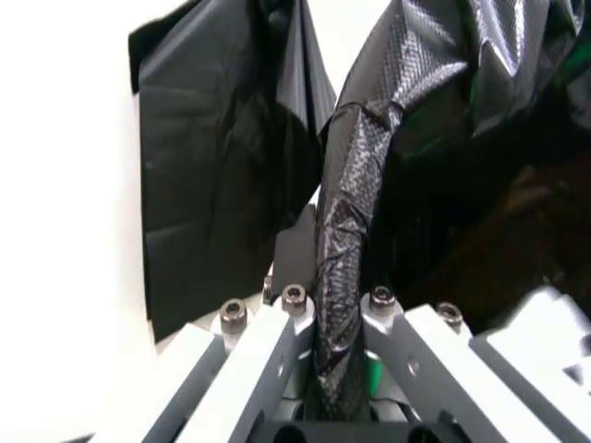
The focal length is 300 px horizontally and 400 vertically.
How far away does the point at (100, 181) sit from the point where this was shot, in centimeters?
35 centimeters.
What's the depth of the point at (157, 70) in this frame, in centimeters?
31 centimeters.
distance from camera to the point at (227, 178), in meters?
0.37 meters.
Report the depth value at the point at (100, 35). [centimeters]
31 centimeters.
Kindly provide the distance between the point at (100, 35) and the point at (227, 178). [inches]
7 inches.
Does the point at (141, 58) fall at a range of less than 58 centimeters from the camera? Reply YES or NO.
YES.
